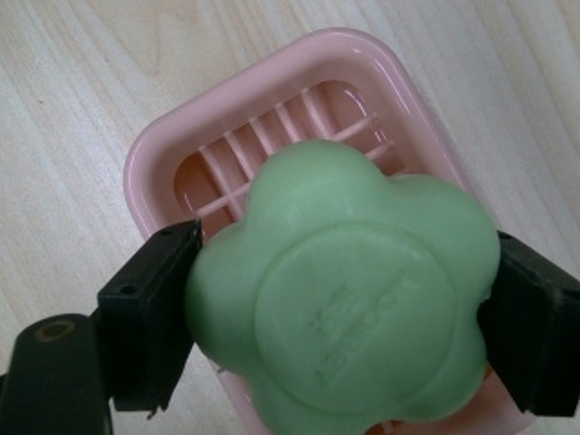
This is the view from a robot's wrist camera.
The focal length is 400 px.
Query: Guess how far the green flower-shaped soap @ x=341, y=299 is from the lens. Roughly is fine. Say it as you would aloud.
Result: seven centimetres
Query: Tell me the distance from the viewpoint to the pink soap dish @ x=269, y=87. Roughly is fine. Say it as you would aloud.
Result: eleven centimetres
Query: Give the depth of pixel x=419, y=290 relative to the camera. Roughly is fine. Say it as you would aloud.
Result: seven centimetres
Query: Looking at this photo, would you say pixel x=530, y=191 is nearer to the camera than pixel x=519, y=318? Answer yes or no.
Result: no
